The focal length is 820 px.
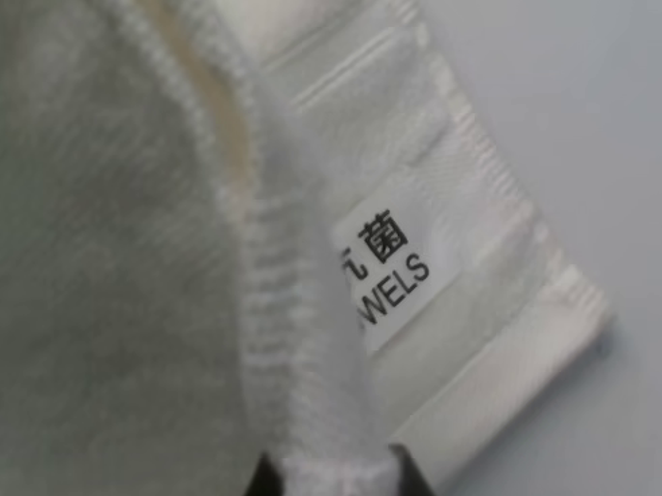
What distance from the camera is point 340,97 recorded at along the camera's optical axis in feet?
0.66

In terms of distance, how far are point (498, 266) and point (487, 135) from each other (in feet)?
0.11

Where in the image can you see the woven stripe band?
(477, 210)

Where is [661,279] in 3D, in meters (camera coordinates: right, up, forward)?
(0.090, -0.009, 0.229)

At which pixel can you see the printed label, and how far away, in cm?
[390, 266], 20.1 cm

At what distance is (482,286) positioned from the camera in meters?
0.21

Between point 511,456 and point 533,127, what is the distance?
8.5cm

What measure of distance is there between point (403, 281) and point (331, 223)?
0.02m

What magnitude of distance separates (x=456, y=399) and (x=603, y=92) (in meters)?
0.09

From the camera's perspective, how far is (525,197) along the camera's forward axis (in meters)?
0.21

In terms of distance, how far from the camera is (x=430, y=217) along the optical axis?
0.20 metres

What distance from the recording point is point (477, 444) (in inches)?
8.10

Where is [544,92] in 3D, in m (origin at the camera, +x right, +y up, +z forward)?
(0.056, 0.041, 0.220)

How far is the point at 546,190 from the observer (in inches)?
8.56

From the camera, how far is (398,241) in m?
0.20

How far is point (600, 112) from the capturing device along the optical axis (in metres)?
0.23
